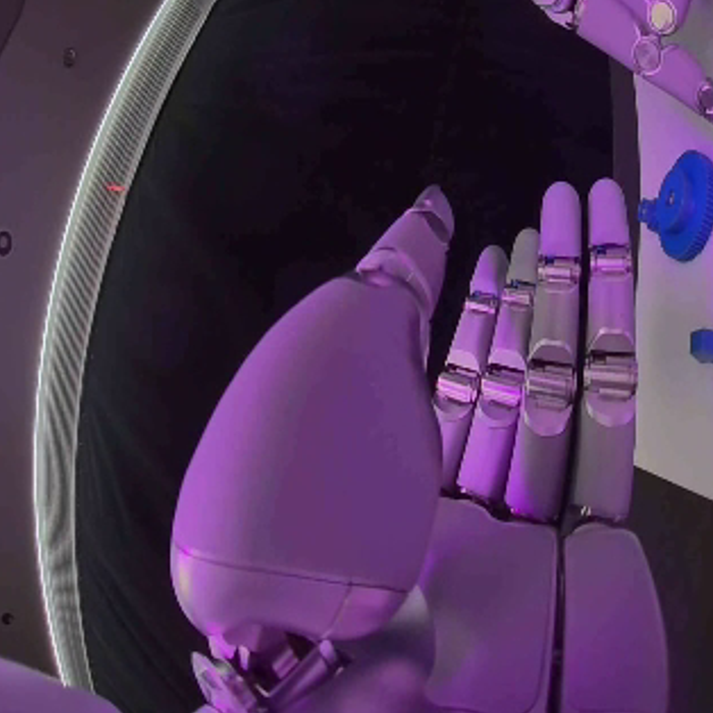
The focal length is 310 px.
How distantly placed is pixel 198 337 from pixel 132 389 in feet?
1.174

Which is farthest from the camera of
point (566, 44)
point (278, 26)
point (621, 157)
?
point (278, 26)

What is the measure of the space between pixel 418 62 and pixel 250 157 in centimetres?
48.4

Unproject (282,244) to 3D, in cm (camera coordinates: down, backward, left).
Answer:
(-20.6, -69.6, 17.5)

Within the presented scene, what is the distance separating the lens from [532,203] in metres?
0.502

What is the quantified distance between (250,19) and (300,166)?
0.680m

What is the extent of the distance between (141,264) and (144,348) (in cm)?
23.5

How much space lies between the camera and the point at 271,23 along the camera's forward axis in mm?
783

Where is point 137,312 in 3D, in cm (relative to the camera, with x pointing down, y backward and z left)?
(-9.8, -89.8, 73.7)

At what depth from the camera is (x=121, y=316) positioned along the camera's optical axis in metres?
0.934

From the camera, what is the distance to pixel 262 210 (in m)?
0.724

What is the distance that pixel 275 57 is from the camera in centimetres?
75.4

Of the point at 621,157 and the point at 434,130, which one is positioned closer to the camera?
the point at 621,157

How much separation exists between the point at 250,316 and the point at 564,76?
2.856 feet

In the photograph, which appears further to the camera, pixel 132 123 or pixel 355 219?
pixel 132 123

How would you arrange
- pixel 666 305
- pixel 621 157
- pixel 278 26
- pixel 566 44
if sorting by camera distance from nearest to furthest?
pixel 666 305, pixel 621 157, pixel 566 44, pixel 278 26

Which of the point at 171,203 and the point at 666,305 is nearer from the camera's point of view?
the point at 666,305

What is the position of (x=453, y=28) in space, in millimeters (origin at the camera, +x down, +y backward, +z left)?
(-648, -562, -223)

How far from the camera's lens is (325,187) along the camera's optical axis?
66.1cm

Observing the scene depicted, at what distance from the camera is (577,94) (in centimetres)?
46.5

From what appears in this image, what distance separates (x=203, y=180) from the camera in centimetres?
81.9

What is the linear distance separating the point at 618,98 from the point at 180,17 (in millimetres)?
1625

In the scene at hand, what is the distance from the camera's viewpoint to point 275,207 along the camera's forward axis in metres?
0.709
